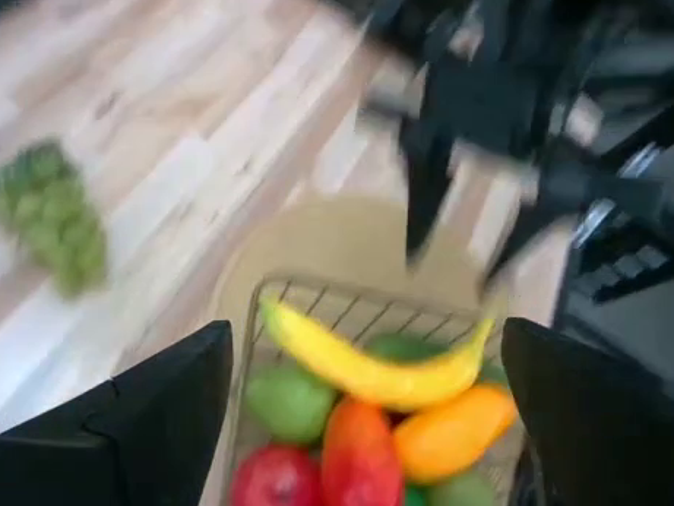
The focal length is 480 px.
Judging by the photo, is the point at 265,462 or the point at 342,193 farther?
the point at 342,193

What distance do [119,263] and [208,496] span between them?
0.22m

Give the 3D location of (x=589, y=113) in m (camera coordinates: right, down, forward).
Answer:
(0.450, -0.249, 0.854)

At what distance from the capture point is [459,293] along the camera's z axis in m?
0.58

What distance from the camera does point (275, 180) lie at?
0.55 meters

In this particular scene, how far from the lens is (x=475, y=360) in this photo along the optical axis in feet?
1.30

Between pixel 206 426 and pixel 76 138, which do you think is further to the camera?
pixel 76 138

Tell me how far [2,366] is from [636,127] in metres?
0.79

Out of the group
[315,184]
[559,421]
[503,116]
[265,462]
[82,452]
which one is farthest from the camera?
[315,184]

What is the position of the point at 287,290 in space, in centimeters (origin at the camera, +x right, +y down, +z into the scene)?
(-5.2, 3.9, 49.4)

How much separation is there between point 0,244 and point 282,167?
0.958 ft

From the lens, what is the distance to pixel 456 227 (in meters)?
0.62

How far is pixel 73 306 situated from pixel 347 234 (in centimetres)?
29.0

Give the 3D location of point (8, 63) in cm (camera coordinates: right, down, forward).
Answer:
(-33.7, -19.4, 47.3)

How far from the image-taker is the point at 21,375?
0.37 m

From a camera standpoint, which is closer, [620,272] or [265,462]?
[265,462]

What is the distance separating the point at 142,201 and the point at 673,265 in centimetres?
84.4

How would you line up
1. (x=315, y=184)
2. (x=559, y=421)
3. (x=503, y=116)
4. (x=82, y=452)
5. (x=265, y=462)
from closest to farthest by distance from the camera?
(x=82, y=452) < (x=559, y=421) < (x=503, y=116) < (x=265, y=462) < (x=315, y=184)

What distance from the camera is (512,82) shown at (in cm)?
21.9

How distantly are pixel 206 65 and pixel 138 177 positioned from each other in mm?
183

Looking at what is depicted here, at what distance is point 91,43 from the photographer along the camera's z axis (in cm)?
52.1

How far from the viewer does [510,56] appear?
0.26 meters

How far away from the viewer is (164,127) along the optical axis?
20.28 inches
